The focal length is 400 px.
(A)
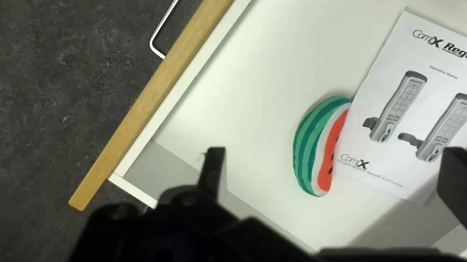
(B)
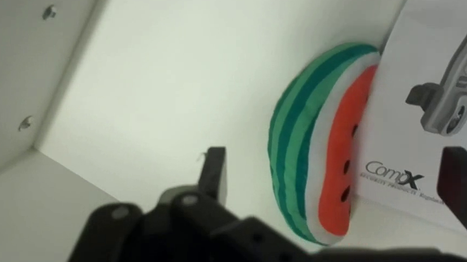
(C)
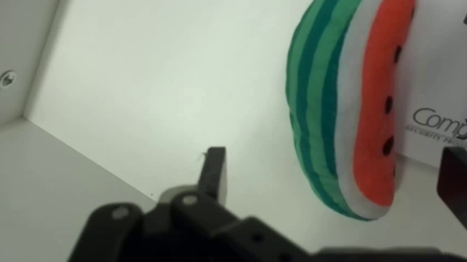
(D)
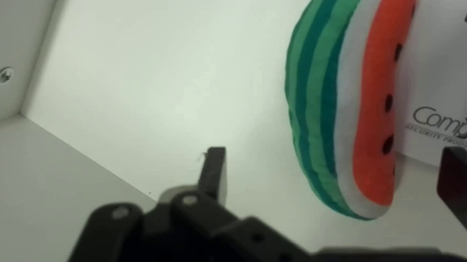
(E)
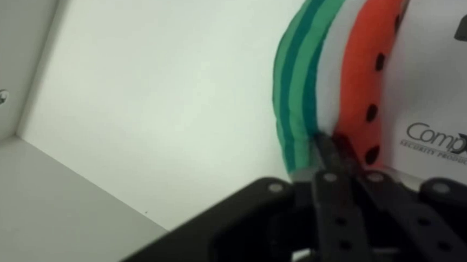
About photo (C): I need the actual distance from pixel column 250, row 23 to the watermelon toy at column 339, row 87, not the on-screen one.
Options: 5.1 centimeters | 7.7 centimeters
7.7 centimeters
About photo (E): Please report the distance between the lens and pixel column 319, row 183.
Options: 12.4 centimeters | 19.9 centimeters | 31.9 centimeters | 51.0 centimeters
12.4 centimeters
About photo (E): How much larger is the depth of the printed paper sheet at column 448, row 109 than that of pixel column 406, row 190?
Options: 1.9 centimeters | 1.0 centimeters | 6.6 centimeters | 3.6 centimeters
6.6 centimeters
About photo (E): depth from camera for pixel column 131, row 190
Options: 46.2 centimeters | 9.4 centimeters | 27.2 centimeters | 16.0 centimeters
27.2 centimeters
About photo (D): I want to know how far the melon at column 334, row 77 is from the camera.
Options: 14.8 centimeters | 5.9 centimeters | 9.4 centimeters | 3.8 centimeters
14.8 centimeters
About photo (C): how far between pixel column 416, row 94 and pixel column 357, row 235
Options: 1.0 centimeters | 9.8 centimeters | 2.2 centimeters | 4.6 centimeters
9.8 centimeters
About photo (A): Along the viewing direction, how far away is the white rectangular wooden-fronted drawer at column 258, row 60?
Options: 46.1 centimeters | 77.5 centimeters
46.1 centimeters
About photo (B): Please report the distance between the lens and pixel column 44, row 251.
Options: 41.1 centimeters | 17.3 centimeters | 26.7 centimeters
26.7 centimeters
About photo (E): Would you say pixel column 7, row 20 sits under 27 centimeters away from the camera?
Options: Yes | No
Yes
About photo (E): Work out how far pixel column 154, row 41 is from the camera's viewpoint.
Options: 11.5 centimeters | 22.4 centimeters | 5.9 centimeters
22.4 centimeters
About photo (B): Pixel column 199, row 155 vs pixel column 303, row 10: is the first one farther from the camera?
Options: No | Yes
Yes
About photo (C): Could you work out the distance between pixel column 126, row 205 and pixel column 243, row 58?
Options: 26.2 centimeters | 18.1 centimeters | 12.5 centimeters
12.5 centimeters
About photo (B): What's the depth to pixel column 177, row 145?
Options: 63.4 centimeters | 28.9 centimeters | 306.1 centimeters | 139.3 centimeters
28.9 centimeters
